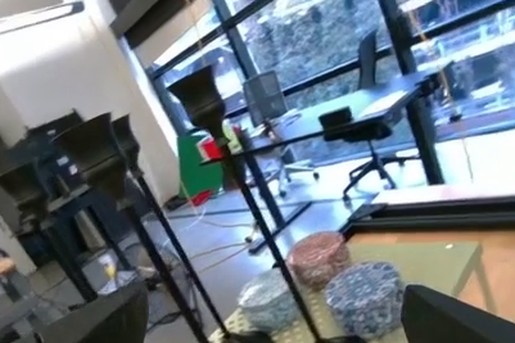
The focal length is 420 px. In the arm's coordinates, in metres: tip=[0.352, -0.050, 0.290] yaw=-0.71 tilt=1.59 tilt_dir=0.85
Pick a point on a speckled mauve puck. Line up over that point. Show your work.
Speckled mauve puck: at (317, 256)
Where the gripper would land: below the picture
Offset right in the picture ≈ 0.027 m
Offset up in the picture ≈ 0.289 m
Picture right, in the arm's axes = (cos(yaw), sin(yaw)) = (cos(-0.71), sin(-0.71)) = (0.758, -0.652)
Picture up, in the arm's axes = (-sin(yaw), cos(yaw)) = (0.652, 0.758)
Move = offset right * picture right + offset up * picture up = 0.027 * (0.758, -0.652) + 0.289 * (0.652, 0.758) = (0.209, 0.201) m
Target = tip + move = (0.352, -0.050) + (0.209, 0.201) = (0.561, 0.151) m
Distance to move = sqrt(0.209^2 + 0.201^2) = 0.290 m
Lined up already (within 0.02 m)? 0.290 >= 0.02, so no
